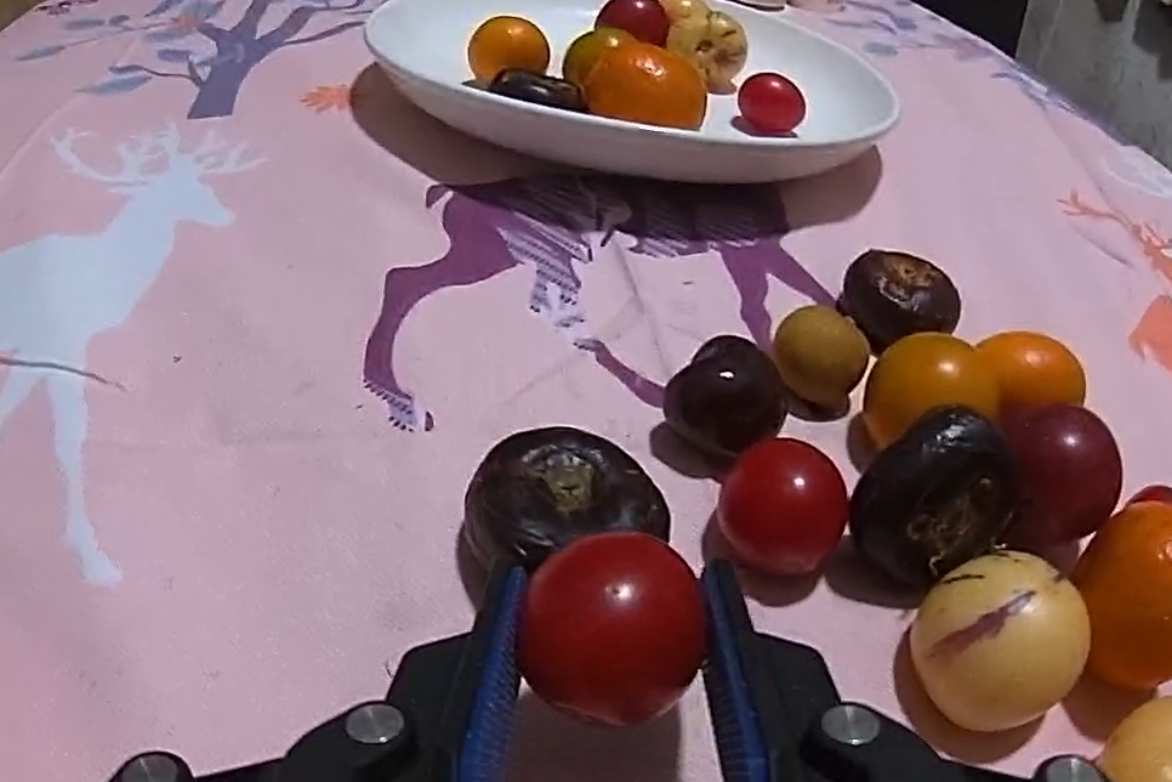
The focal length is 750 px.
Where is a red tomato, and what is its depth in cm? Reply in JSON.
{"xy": [615, 625], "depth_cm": 10.1}
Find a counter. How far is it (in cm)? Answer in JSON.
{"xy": [160, 522], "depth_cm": 14.6}
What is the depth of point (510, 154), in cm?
28.6
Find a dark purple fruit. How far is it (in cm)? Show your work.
Position in the image: (563, 497)
Opposite edges: (464, 533), (640, 467)
Size in pixels = √((640 - 464)² + (533 - 467)²) = 188 px
Physical size ≈ 3.9 cm
Distance from the camera = focal length · physical size / size in pixels = 750 · 3.9 / 188 = 15.6 cm
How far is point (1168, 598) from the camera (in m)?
0.124
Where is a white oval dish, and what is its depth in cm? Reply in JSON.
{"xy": [846, 106], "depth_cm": 34.1}
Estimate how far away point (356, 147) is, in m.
0.277
